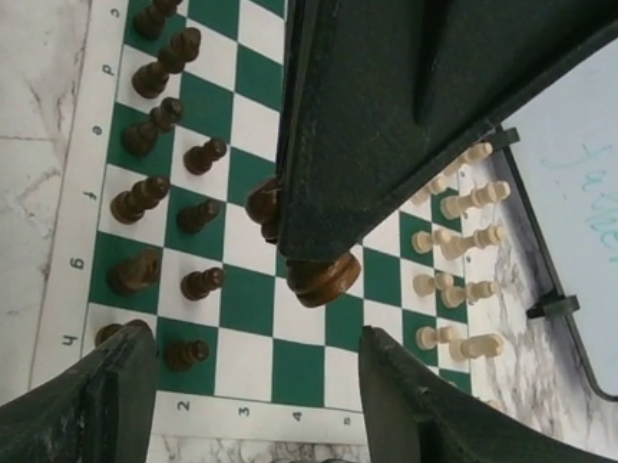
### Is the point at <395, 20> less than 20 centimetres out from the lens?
yes

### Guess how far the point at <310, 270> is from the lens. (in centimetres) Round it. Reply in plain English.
From where the picture was taken, the point at <310, 270> is about 13 centimetres away.

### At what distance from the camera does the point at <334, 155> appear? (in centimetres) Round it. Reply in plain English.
Along the camera's viewing axis, the point at <334, 155> is 12 centimetres out.

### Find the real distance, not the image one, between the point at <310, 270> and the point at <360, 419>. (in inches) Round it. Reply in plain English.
The straight-line distance between the point at <310, 270> and the point at <360, 419> is 11 inches.

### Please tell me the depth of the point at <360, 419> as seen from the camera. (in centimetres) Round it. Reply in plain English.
The camera is separated from the point at <360, 419> by 38 centimetres.

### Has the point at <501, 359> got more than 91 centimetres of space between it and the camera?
no

